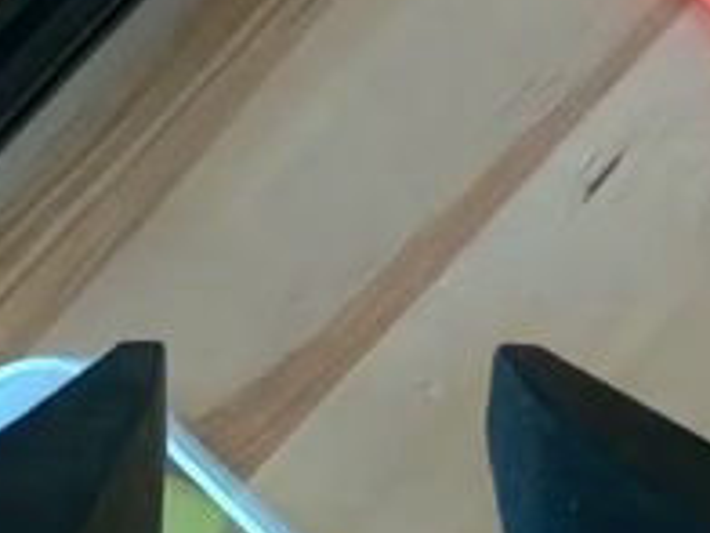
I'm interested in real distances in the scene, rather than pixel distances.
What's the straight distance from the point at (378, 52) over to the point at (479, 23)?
1.0 inches

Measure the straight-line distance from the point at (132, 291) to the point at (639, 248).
4.6 inches

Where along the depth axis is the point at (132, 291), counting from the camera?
10.8 inches

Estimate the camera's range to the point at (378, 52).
10.9 inches

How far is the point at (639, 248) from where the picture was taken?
10.9 inches

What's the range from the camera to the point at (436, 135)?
10.9 inches

